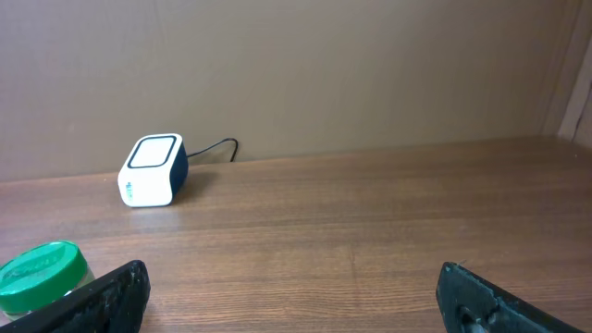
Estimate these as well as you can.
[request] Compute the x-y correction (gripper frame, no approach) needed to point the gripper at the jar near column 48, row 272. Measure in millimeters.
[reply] 209 millimeters left; 117 millimeters down
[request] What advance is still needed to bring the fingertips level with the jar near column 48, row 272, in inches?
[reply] approx. 4.7 inches
